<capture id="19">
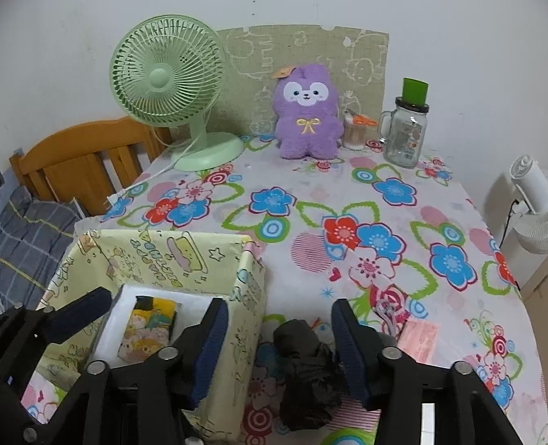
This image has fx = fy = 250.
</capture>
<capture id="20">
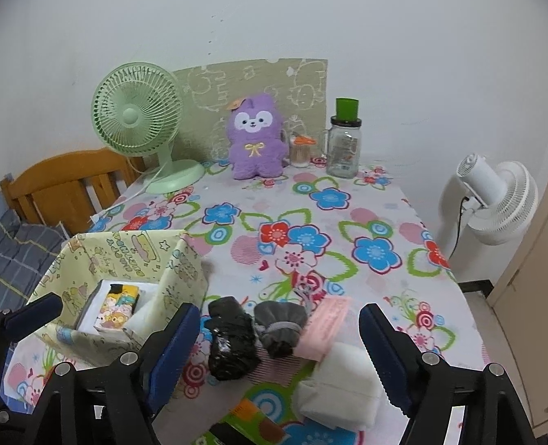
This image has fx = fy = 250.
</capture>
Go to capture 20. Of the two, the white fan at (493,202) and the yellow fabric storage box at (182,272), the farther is the white fan.
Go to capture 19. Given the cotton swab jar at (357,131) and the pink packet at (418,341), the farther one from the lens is the cotton swab jar.
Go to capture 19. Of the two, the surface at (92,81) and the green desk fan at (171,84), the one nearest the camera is the green desk fan at (171,84).
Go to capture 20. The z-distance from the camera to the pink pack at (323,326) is 25.4 centimeters.
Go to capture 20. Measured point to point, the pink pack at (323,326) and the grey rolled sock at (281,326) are 5.1 centimeters apart.
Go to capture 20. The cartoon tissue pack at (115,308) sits 26.4 centimeters from the camera.
